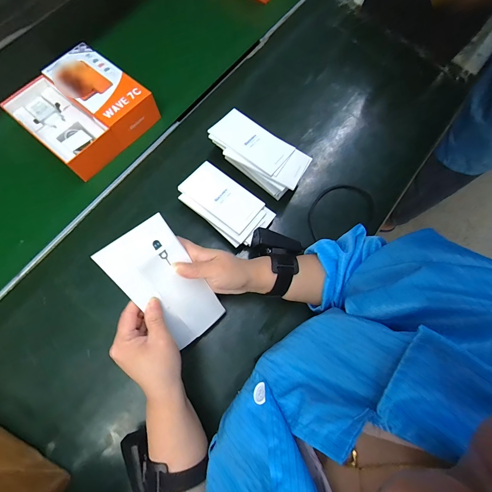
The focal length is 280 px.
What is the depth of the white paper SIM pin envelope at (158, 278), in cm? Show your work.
Edge pixels: (124, 234), (197, 338)
Physical size ~ 14.8 cm
Size in pixels = sqrt((197 - 124)**2 + (338 - 234)**2) = 127 px
Depth = focal length * physical size / size in pixels = 280 * 14.8 / 127 = 32.6 cm
